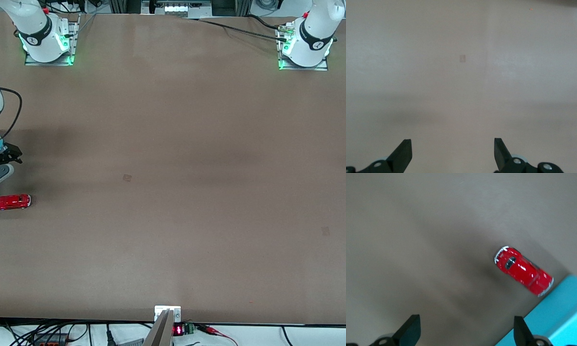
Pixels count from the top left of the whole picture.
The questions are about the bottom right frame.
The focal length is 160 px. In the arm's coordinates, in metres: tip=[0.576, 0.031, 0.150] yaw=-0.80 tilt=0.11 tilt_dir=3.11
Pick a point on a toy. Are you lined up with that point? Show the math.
Toy: at (524, 272)
Where the gripper would land: (479, 276)
Offset right in the image ≈ 0.079 m
Offset up in the image ≈ 0.021 m
Image right, in the arm's axes = (cos(yaw), sin(yaw)) = (cos(-0.80), sin(-0.80)) = (0.697, -0.717)
Image up, in the arm's axes = (-sin(yaw), cos(yaw)) = (0.717, 0.697)
Move = offset right * image right + offset up * image up = 0.079 * (0.697, -0.717) + 0.021 * (0.717, 0.697) = (0.070, -0.042) m
Target = tip + move = (0.576, 0.031) + (0.070, -0.042) = (0.646, -0.011) m
Distance to move = sqrt(0.070^2 + (-0.042)^2) = 0.082 m
Lined up (within 0.02 m)? 0.082 >= 0.02, so no
